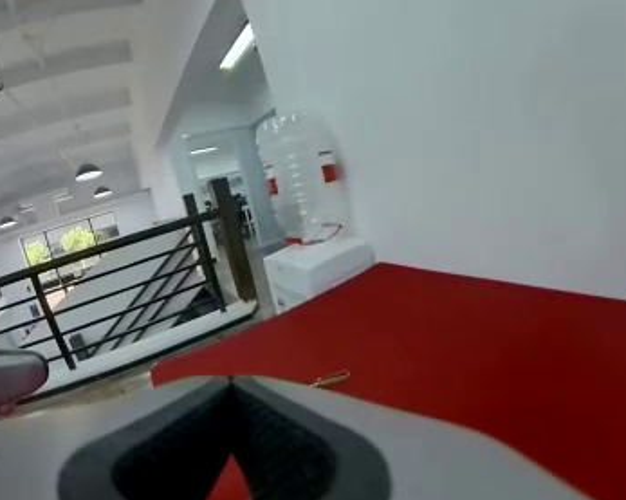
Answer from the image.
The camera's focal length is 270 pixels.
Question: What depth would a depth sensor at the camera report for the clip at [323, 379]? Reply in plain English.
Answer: 0.48 m from the camera.

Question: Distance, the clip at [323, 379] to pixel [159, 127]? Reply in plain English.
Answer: Approximately 3.50 m.

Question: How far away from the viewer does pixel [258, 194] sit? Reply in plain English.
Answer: Pixel [258, 194] sits about 5.18 m away.

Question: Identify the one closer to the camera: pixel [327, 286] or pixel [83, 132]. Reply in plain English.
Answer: Pixel [327, 286], I think.

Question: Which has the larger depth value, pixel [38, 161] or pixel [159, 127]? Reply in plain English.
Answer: Pixel [38, 161] is more distant.

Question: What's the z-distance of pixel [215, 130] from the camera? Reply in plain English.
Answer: It's roughly 4.44 m from the lens.

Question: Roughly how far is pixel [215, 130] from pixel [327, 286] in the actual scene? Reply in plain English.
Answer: The distance is about 4.57 m.

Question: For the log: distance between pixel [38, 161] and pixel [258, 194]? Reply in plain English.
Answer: About 4.67 m, straight-line.

